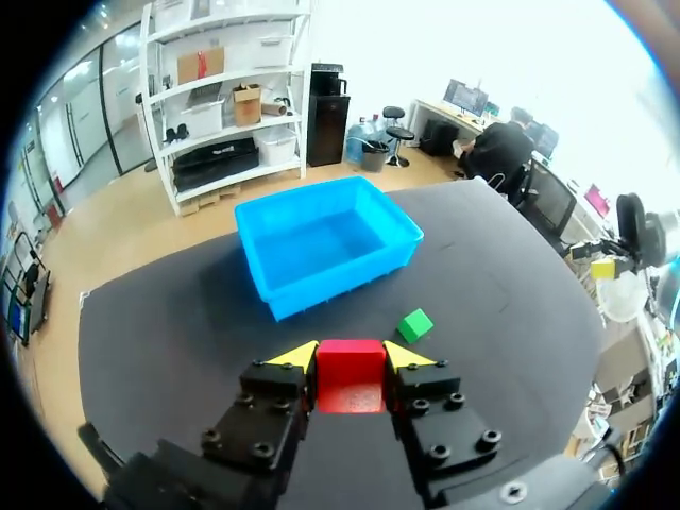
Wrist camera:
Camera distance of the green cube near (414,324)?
25.5 centimeters.
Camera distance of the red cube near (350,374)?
9.1 centimeters.
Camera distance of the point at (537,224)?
108.0 centimeters.
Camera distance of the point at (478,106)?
180.8 centimeters.
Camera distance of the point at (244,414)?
5.4 centimeters.
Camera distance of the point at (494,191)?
61.6 centimeters.
